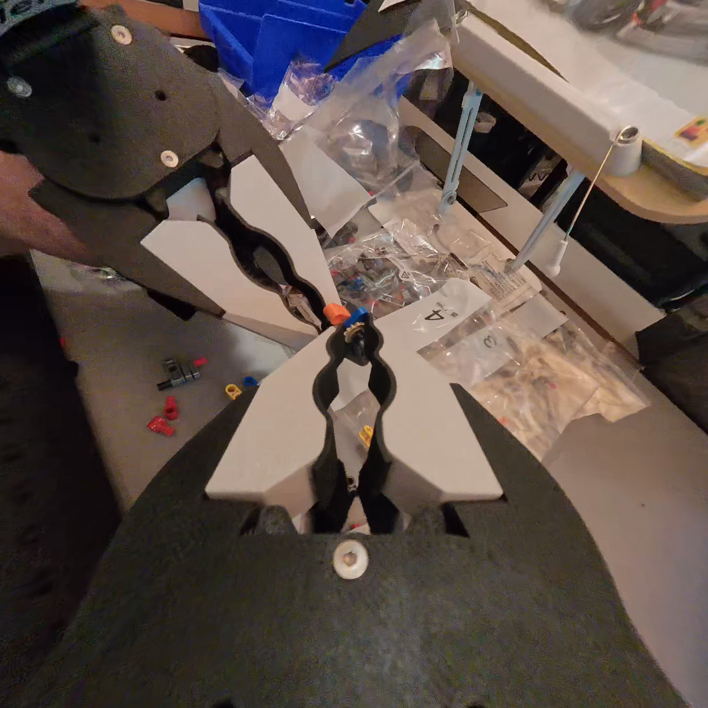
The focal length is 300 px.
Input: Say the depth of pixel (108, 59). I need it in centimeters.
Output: 10.8 centimeters
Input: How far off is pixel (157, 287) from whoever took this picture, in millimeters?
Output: 120 millimeters
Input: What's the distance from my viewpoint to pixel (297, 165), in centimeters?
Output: 20.5 centimeters
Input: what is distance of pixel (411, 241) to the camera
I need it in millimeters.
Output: 309 millimeters
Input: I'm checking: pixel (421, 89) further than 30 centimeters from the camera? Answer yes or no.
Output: Yes
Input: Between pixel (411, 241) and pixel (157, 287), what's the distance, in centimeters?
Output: 25.1 centimeters
